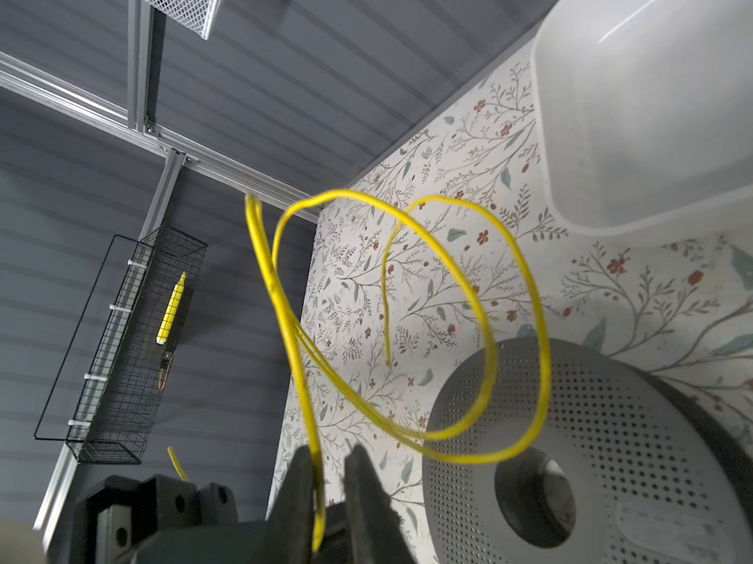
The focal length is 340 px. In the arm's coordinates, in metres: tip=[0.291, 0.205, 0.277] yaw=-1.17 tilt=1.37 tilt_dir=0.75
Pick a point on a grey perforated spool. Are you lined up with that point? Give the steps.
Grey perforated spool: at (662, 518)
Spot straight below the gripper: (652, 511)
Gap right in the picture ≈ 0.003 m
Gap up in the picture ≈ -0.002 m
Picture right, in the arm's axes = (cos(yaw), sin(yaw)) = (cos(-1.17), sin(-1.17)) = (0.390, -0.921)
Picture up, in the arm's axes = (-sin(yaw), cos(yaw)) = (0.921, 0.390)
Move = gap right · picture right + gap up · picture up = 0.003 · (0.390, -0.921) + (-0.002) · (0.921, 0.390) = (-0.001, -0.004) m
New position = tip + move = (0.291, 0.205) + (-0.001, -0.004) = (0.290, 0.201) m
Distance to move = √((-0.001)² + (-0.004)²) = 0.004 m
Lined up (within 0.02 m)? 0.004 < 0.02, so yes
